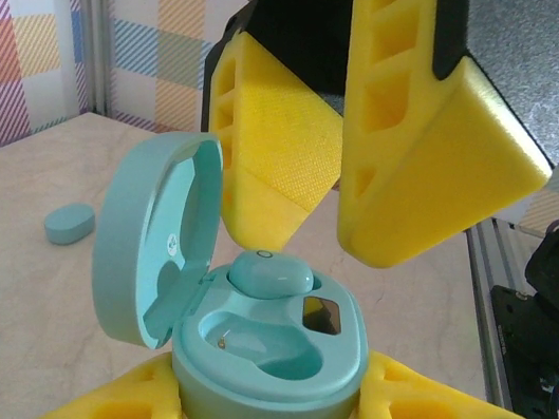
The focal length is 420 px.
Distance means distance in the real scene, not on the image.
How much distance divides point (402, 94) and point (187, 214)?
0.058m

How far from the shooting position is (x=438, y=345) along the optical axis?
44.4 cm

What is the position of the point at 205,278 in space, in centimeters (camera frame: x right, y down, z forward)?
(-1.8, 1.7, 10.2)

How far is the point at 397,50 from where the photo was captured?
0.082 meters

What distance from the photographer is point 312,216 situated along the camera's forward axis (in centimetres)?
61.7

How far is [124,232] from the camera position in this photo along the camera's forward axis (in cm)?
6.1

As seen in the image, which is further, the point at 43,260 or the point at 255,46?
the point at 43,260

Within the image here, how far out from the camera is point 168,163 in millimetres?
71

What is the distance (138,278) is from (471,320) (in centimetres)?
50.8

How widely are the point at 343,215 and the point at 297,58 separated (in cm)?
6.9

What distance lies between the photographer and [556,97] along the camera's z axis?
7.9cm

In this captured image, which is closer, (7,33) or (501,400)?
(501,400)

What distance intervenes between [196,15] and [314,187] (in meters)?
0.691

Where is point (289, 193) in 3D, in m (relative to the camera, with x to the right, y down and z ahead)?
(0.003, -0.005, 0.125)

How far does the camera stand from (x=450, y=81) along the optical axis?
0.214ft

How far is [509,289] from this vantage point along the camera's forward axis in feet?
1.775

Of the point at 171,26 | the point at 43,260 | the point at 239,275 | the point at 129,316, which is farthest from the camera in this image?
the point at 171,26
